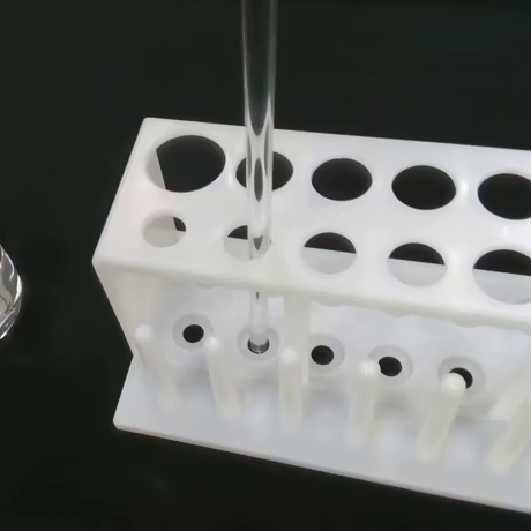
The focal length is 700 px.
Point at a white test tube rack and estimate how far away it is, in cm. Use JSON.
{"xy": [365, 214], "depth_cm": 24.6}
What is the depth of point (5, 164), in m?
0.403
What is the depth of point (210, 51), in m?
0.435
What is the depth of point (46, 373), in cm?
32.7
